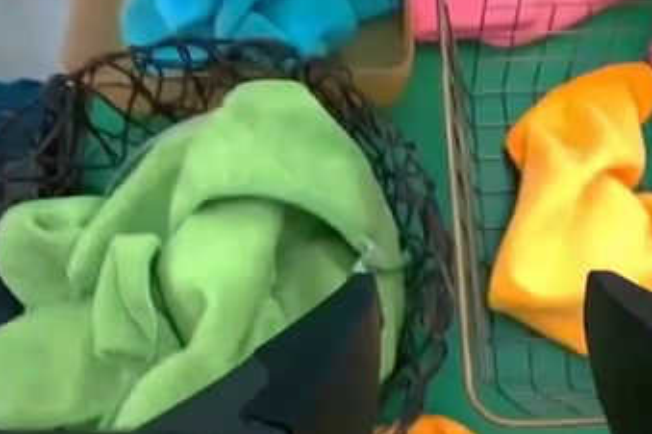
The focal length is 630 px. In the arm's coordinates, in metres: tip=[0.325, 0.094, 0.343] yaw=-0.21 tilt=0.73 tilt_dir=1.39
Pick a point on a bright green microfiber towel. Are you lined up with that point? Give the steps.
Bright green microfiber towel: at (160, 273)
Going straight down, the gripper lands at: (445, 410)
Offset right in the picture ~ -0.150 m
Offset up in the picture ~ 0.060 m
Picture right, in the arm's axes = (cos(yaw), sin(yaw)) = (cos(-0.21), sin(-0.21)) = (0.978, -0.208)
Picture up, in the arm's axes = (-sin(yaw), cos(yaw)) = (0.208, 0.978)
Move = offset right * picture right + offset up * picture up = -0.150 * (0.978, -0.208) + 0.060 * (0.208, 0.978) = (-0.134, 0.090) m
Goal = tip + move = (0.325, 0.094) + (-0.134, 0.090) = (0.191, 0.184) m
Length of the move = sqrt((-0.134)**2 + 0.090**2) = 0.161 m
Lined up (within 0.02 m)? 0.161 >= 0.02, so no
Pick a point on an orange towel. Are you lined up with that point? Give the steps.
Orange towel: at (587, 227)
Going straight down, the gripper lands at: (445, 410)
Offset right in the picture ~ 0.092 m
Offset up in the picture ~ 0.110 m
Picture right, in the arm's axes = (cos(yaw), sin(yaw)) = (cos(-0.21), sin(-0.21)) = (0.978, -0.208)
Picture up, in the arm's axes = (-sin(yaw), cos(yaw)) = (0.208, 0.978)
Move = offset right * picture right + offset up * picture up = 0.092 * (0.978, -0.208) + 0.110 * (0.208, 0.978) = (0.113, 0.088) m
Goal = tip + move = (0.325, 0.094) + (0.113, 0.088) = (0.438, 0.182) m
Length of the move = sqrt(0.113**2 + 0.088**2) = 0.143 m
Lined up (within 0.02 m)? 0.143 >= 0.02, so no
